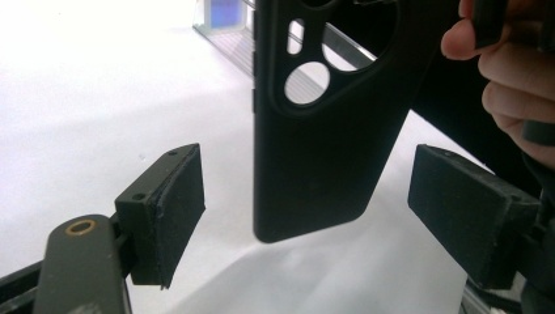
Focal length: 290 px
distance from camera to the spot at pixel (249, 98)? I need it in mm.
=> 311
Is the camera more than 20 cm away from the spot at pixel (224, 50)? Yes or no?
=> yes
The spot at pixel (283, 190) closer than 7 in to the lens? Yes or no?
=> yes
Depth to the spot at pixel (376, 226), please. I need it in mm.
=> 257
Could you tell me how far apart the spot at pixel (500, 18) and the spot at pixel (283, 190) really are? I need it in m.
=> 0.127
